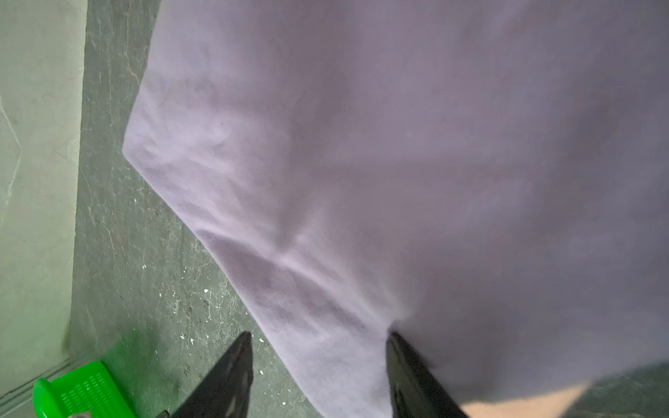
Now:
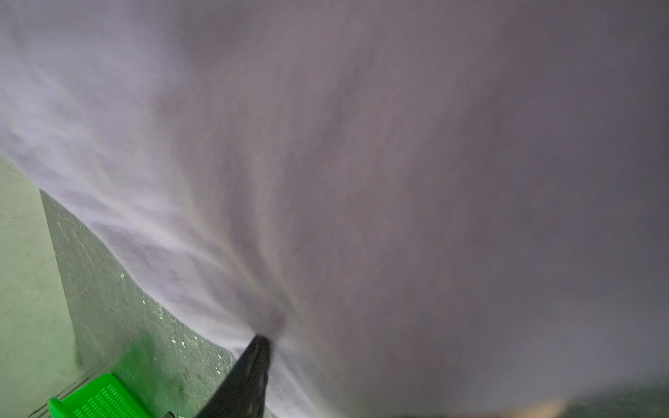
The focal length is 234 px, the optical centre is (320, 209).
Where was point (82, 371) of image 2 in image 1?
[66, 355]
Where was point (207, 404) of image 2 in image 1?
on the gripper
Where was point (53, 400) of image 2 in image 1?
[42, 380]
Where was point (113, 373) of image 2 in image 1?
[103, 361]
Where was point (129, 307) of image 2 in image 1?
[143, 297]
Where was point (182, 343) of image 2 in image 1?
[191, 340]
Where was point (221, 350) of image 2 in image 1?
hidden
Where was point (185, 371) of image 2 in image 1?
[187, 368]
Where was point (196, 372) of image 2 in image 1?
[198, 370]
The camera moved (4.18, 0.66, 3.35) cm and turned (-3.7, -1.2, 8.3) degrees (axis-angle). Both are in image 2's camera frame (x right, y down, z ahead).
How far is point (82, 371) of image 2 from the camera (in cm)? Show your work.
In image 1: (66, 355)
Lens distortion: small, but non-square pixels can throw off triangulation
Estimated depth ≈ 73.7 cm
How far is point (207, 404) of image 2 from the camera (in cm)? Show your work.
In image 1: it moves with the camera, so can't triangulate
Estimated depth ≈ 6.1 cm
